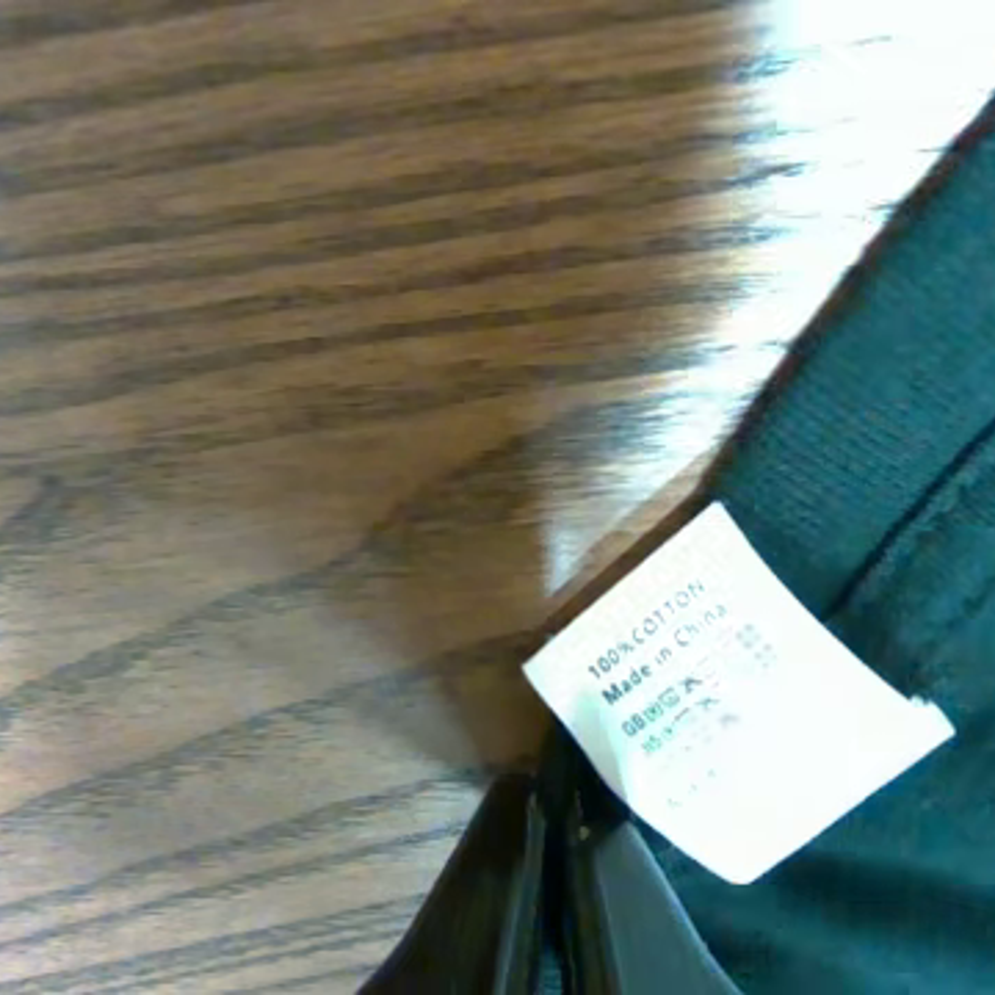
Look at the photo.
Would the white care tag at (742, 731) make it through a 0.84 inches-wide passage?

No

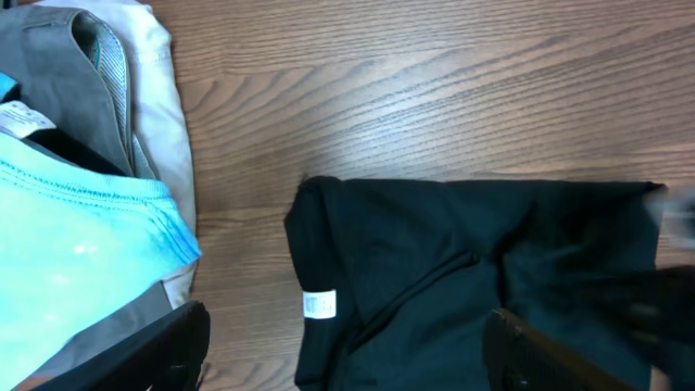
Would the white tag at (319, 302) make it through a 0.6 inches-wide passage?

No

